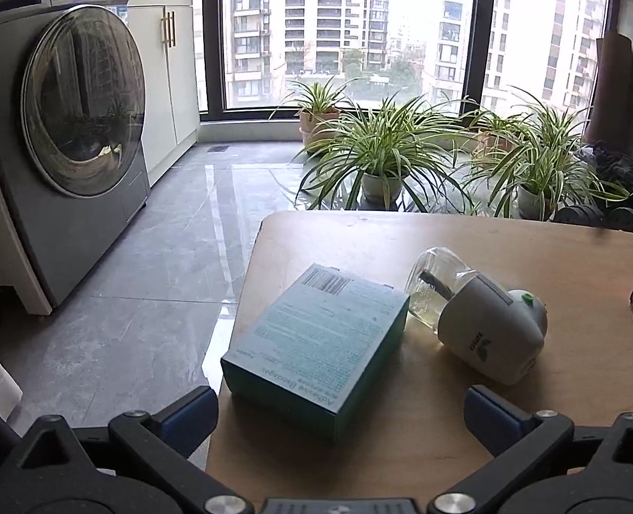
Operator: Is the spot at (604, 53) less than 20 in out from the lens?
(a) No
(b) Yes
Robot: a
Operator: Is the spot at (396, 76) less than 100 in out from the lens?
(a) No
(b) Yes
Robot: b
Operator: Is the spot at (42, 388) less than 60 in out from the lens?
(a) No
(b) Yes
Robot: b
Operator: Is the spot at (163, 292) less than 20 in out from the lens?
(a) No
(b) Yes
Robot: a
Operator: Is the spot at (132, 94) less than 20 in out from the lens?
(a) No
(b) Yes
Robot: a
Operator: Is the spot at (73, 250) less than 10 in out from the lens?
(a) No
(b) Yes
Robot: a
